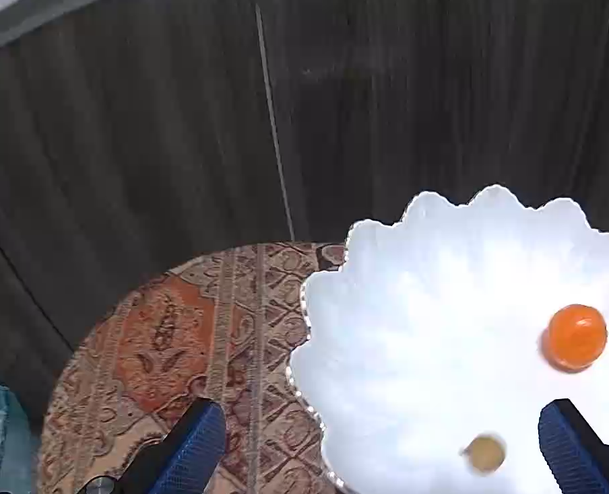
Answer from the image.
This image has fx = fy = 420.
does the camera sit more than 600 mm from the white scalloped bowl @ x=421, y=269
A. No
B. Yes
A.
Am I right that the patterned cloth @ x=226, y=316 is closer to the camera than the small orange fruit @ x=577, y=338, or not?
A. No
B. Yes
A.
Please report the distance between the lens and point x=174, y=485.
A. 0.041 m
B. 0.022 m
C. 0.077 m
C.
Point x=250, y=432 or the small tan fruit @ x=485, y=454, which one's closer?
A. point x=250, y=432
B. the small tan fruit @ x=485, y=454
B.
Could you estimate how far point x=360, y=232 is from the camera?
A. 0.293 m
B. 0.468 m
A.
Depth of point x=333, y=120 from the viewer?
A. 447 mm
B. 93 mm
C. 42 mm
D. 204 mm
A.
